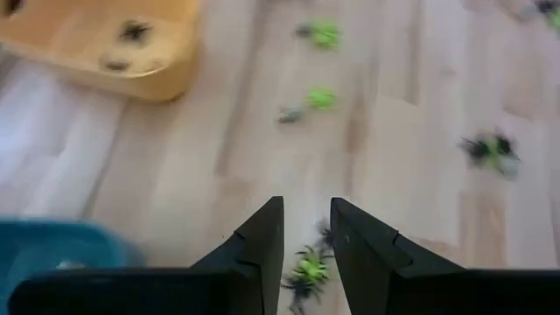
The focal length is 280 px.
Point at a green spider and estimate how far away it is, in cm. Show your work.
Position in the image: (321, 97)
Endpoints: (307, 98), (335, 98)
Span in pixels = 335 - 307 = 28 px
Actual span ≈ 2.7 cm
Depth = focal length × actual span / span in pixels = 280 × 2.7 / 28 = 27.0 cm
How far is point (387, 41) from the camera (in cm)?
29.9
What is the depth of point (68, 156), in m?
0.240
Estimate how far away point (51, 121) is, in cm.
24.8
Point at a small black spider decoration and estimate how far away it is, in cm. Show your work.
Position in the image: (488, 150)
Endpoints: (463, 140), (519, 162)
Span in pixels = √((519 - 463)² + (162 - 140)²) = 60 px
Actual span ≈ 5.5 cm
Depth = focal length × actual span / span in pixels = 280 × 5.5 / 60 = 25.7 cm
